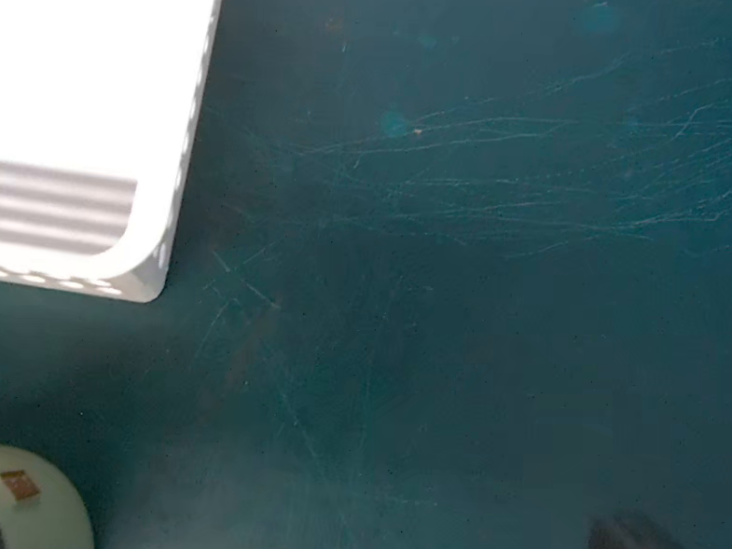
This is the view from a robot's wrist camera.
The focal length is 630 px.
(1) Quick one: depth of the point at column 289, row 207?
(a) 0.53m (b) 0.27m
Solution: b
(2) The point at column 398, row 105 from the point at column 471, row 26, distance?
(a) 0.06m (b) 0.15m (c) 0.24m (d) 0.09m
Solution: a
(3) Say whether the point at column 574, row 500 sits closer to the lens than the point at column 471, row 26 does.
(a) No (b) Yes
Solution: b
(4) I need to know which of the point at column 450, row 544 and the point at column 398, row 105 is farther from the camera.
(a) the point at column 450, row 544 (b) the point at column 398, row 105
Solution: b
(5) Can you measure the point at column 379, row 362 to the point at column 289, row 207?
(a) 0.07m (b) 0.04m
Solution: a
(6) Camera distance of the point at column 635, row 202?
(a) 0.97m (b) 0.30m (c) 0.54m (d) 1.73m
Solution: b
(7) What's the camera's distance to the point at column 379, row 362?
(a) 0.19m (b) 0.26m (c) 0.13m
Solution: b
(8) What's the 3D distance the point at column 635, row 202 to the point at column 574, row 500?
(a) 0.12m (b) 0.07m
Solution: a
